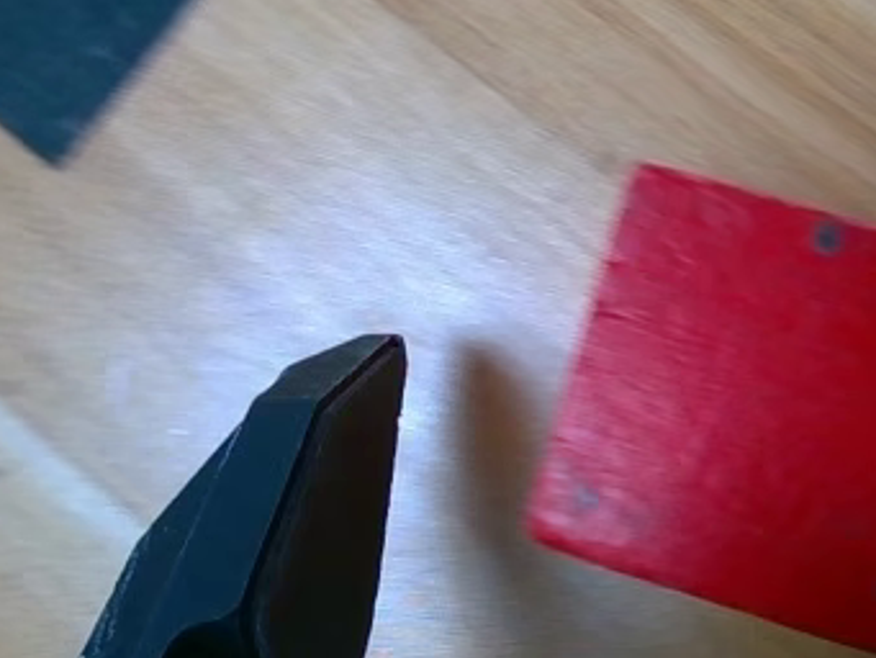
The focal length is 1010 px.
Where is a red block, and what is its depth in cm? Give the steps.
Location: (779, 397)
Edges: (715, 599), (834, 219)
Apparent size = √((834 − 715)² + (599 − 219)²) = 398 px
True size ≈ 3.9 cm
Distance = focal length × true size ÷ apparent size = 1010 × 3.9 ÷ 398 = 9.9 cm
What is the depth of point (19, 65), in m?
0.157
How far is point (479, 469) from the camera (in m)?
0.146
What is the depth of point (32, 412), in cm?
15.4
